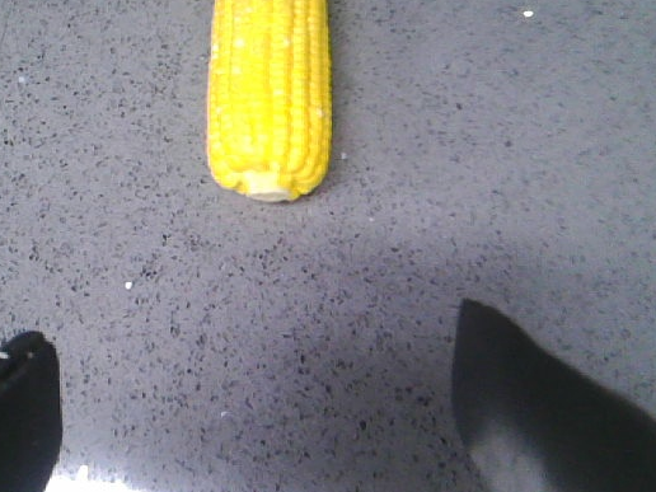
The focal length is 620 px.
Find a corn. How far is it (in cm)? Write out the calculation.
Pixel: (268, 76)
Opposite edges: (211, 55), (328, 55)
Size in pixels = 328 - 211 = 117 px
Physical size ≈ 4.8 cm
Distance = focal length × physical size / size in pixels = 620 × 4.8 / 117 = 25.4 cm
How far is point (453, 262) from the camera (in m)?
0.266
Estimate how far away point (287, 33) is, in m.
0.249
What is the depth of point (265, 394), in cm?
24.8
